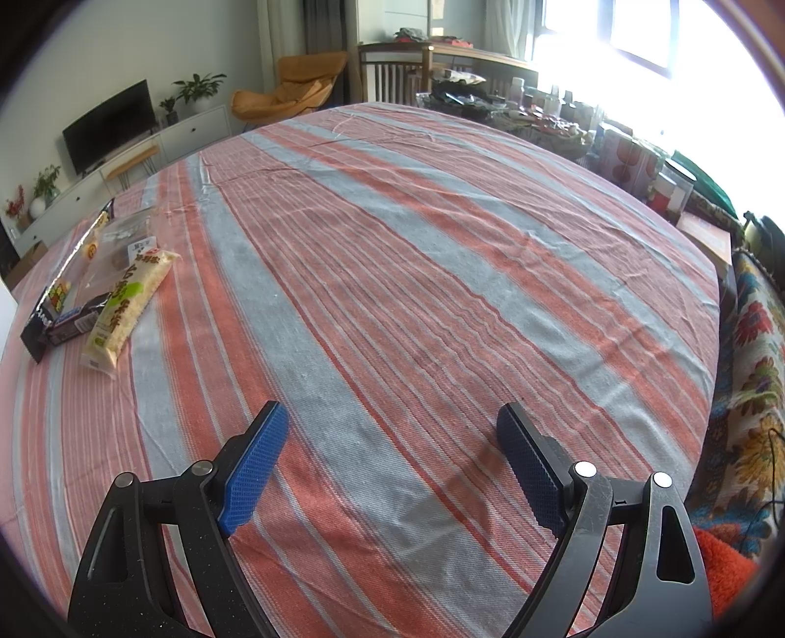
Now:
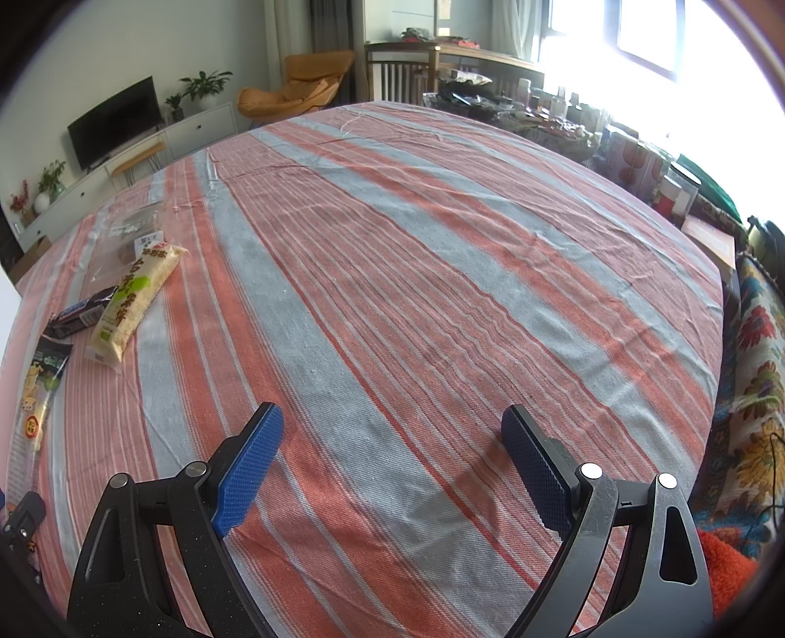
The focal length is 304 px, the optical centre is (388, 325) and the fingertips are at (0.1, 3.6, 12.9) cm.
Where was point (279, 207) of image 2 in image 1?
[271, 211]
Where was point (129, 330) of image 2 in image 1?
[123, 336]
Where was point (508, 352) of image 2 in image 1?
[499, 354]
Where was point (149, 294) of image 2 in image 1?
[142, 300]
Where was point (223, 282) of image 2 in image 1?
[215, 287]
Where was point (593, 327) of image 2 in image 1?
[586, 327]
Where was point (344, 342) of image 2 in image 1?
[334, 346]
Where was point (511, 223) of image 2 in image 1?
[503, 223]
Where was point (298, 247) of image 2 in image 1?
[289, 251]
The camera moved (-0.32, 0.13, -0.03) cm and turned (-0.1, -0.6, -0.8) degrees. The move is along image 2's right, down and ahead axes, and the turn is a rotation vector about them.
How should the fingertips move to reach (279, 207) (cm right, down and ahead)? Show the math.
In image 1: (271, 211)
Lens distortion: too large to triangulate
Depth by eye ≈ 22.5 cm
Right of the camera ≈ -8.9 cm
Down from the camera ≈ -9.7 cm
Offset = (right, down, depth) - fingertips = (-8.9, -9.7, 22.5) - (0.1, 3.6, 12.9) = (-9.0, -13.3, 9.6) cm
Would closing now pinch that exact spot? no
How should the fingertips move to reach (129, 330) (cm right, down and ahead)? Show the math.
In image 1: (123, 336)
Lens distortion: too large to triangulate
Depth by eye ≈ 13.9 cm
Right of the camera ≈ -16.3 cm
Down from the camera ≈ 0.3 cm
Offset = (right, down, depth) - fingertips = (-16.3, 0.3, 13.9) - (0.1, 3.6, 12.9) = (-16.4, -3.3, 1.0) cm
Would closing now pinch that exact spot? no
